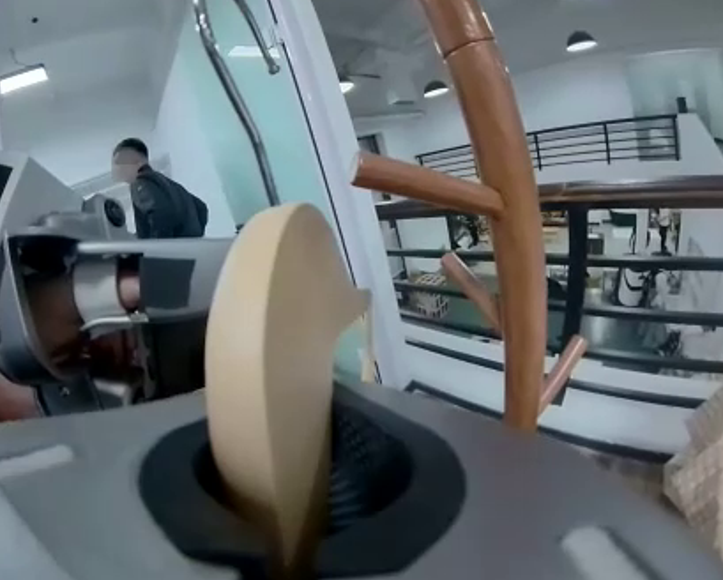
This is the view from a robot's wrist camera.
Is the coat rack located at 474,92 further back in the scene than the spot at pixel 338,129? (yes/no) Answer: no
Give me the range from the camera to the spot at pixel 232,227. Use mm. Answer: around 1713 millimetres
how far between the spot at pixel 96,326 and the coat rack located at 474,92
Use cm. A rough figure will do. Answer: around 23 centimetres
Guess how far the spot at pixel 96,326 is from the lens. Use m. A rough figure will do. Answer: around 0.09 metres
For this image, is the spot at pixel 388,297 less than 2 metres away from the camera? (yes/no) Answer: yes
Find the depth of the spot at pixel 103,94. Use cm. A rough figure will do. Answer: around 171 centimetres
